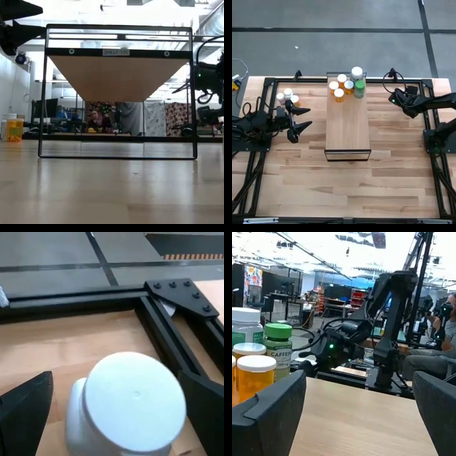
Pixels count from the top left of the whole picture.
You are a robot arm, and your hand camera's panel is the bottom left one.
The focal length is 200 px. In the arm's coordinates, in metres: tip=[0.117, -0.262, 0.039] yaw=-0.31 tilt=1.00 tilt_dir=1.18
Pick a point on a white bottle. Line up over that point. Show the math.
White bottle: at (126, 403)
Spot straight below the gripper: (119, 378)
Gap right in the picture ≈ -0.004 m
Gap up in the picture ≈ -0.023 m
Picture right, in the arm's axes = (cos(yaw), sin(yaw)) = (cos(-0.31), sin(-0.31)) = (0.952, -0.305)
Picture up, in the arm's axes = (-sin(yaw), cos(yaw)) = (0.305, 0.952)
Move = gap right · picture right + gap up · picture up = -0.004 · (0.952, -0.305) + (-0.023) · (0.305, 0.952) = (-0.011, -0.021) m
Target = tip + move = (0.117, -0.262) + (-0.011, -0.021) = (0.106, -0.283) m
Distance to move = √((-0.011)² + (-0.021)²) = 0.024 m
Lined up already (within 0.02 m)? 0.024 ≥ 0.02, so no
